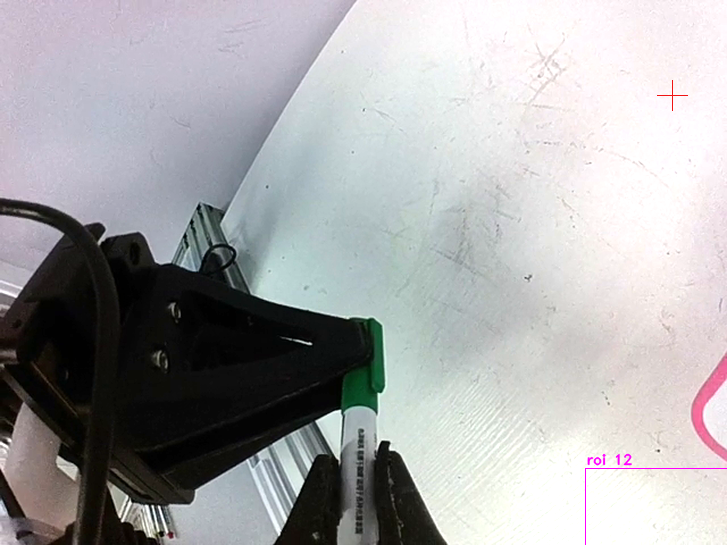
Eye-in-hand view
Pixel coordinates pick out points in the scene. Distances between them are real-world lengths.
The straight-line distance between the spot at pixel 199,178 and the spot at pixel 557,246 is 500 millimetres.
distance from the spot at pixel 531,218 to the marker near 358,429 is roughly 184 millimetres
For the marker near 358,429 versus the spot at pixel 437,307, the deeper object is the spot at pixel 437,307.
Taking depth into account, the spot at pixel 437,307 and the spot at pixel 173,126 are 434 millimetres apart.
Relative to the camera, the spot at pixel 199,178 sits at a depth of 544 millimetres.
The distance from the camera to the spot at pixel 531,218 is 228 millimetres.
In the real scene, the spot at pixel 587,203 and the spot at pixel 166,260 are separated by 603 millimetres, point to point.
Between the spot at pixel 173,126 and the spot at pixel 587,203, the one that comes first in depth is the spot at pixel 587,203.
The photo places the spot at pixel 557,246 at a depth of 212 millimetres.
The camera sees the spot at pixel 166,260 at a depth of 601 millimetres.
